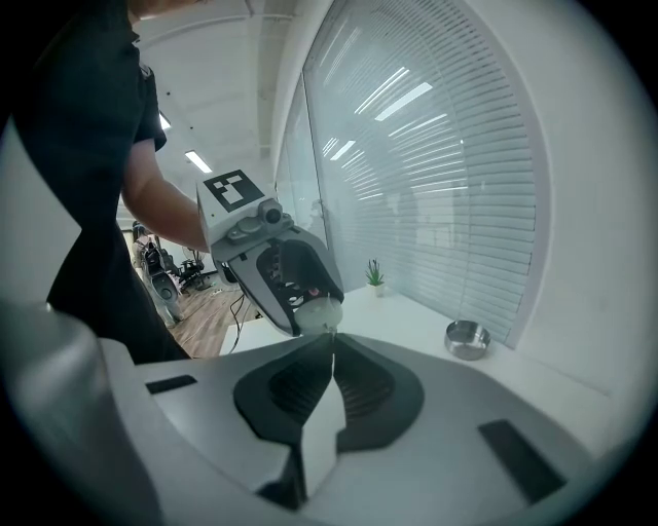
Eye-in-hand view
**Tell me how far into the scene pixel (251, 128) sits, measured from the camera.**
272.6 cm.

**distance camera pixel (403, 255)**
51.8 cm.

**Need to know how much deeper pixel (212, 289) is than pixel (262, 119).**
67.5 cm.

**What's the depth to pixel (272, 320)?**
12.3 cm.

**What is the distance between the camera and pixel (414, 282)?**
49.5 cm.

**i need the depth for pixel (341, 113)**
58.2 cm.

